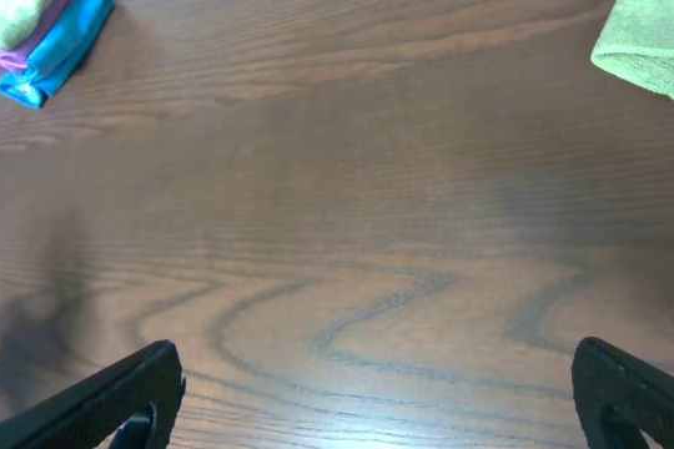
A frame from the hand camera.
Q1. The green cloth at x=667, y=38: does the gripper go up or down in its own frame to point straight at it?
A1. up

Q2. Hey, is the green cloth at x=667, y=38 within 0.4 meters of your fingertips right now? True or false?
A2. true

